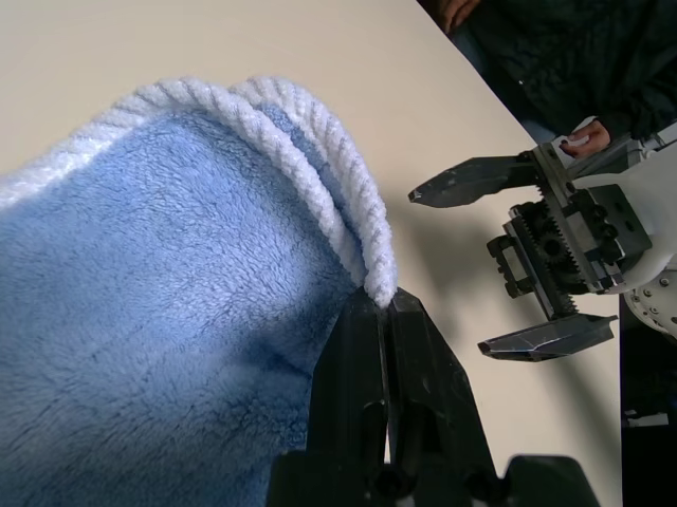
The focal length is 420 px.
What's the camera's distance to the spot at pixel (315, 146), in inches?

About 5.3 in.

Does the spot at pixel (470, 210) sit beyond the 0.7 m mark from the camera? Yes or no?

no

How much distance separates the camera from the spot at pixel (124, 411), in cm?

11.3 cm.

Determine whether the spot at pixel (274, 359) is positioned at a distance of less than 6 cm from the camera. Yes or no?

no

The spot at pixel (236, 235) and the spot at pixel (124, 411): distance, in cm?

I get 6.0 cm.

